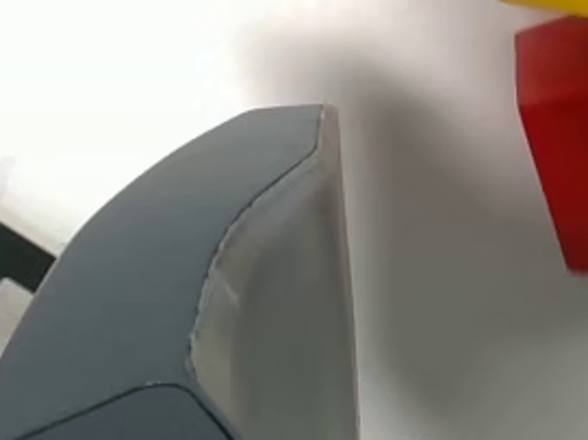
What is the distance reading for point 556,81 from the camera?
0.156 metres

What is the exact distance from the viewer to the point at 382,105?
0.201m

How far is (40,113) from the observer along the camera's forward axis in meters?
0.222

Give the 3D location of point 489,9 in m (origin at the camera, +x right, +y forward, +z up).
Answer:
(0.043, 0.183, 0.046)

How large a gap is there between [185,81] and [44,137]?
45 mm

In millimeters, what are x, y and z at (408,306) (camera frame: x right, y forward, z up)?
(32, 232, -24)

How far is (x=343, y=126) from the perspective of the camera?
0.206m

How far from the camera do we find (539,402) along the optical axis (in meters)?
0.242

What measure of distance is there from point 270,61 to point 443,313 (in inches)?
3.31

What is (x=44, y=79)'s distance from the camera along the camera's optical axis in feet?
0.708

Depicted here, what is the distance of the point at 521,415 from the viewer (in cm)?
24.5

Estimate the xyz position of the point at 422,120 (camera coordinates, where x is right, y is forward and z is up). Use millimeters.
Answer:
(31, 201, 24)

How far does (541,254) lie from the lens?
0.704ft

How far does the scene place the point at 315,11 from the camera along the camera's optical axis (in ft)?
0.628

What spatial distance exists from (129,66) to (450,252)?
0.094 m
